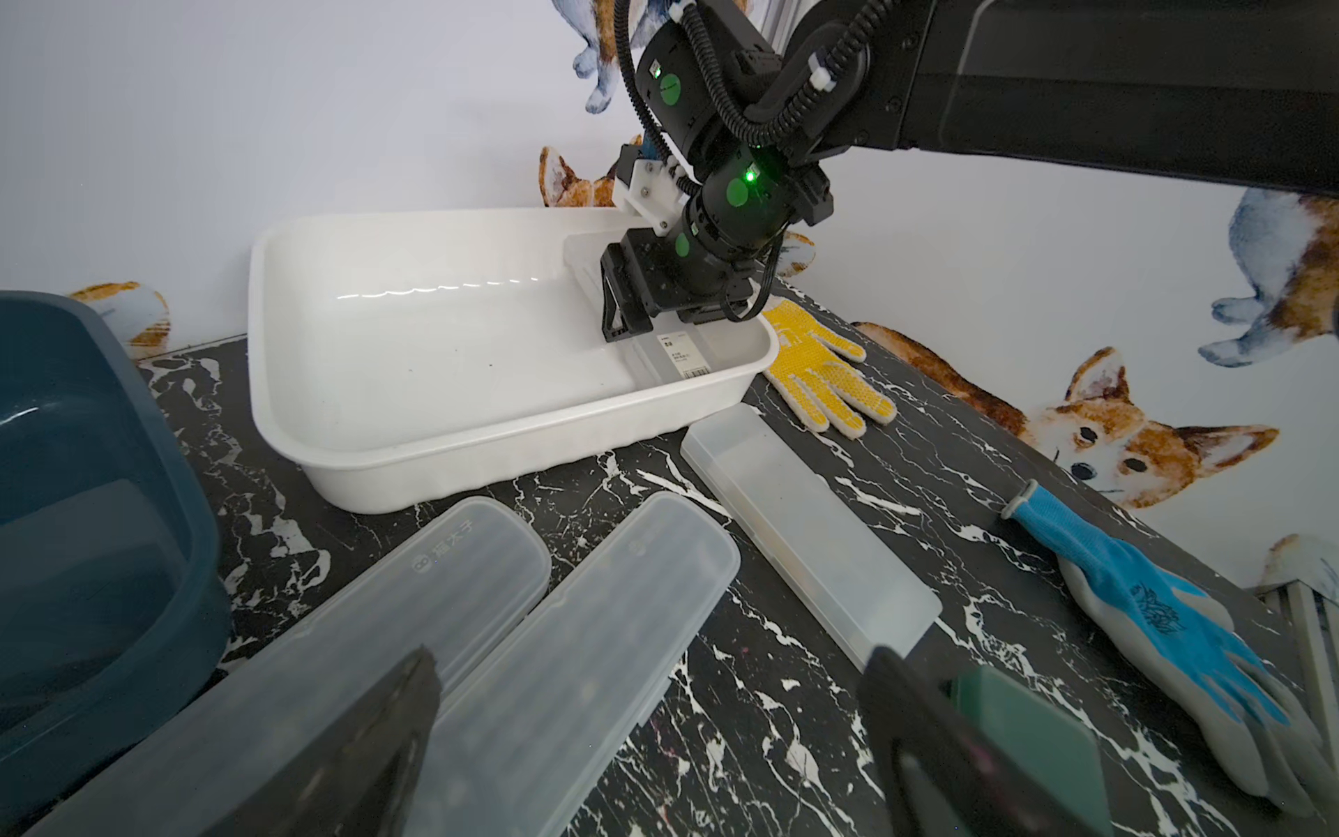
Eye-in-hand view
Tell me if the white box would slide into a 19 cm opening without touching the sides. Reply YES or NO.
NO
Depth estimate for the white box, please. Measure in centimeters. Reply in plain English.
It's about 26.1 cm away.
